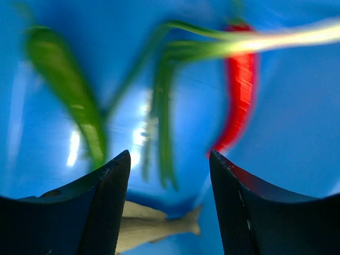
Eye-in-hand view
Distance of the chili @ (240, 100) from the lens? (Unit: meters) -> 0.229
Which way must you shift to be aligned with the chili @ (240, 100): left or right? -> right
